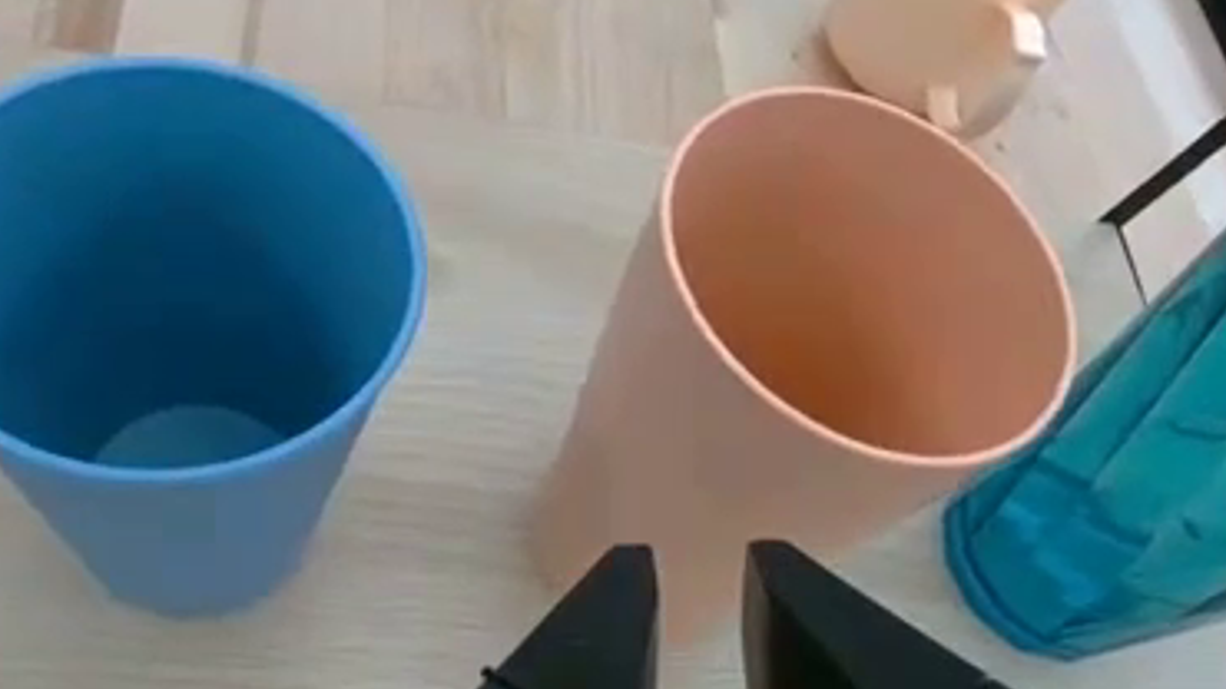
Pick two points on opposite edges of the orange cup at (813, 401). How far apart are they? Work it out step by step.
True size ≈ 11.3 cm
Opposite edges: (717, 620), (933, 128)
Apparent size = sqrt((933 - 717)^2 + (620 - 128)^2) = 537 px
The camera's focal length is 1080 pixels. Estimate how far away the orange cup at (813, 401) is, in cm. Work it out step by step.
Distance = focal length * true size / apparent size = 1080 * 11.3 / 537 = 22.7 cm
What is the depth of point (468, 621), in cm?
26.1
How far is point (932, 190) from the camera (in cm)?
20.4
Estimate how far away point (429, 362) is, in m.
0.292
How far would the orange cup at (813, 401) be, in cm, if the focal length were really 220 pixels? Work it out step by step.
Distance = focal length * true size / apparent size = 220 * 11.3 / 537 = 4.6 cm
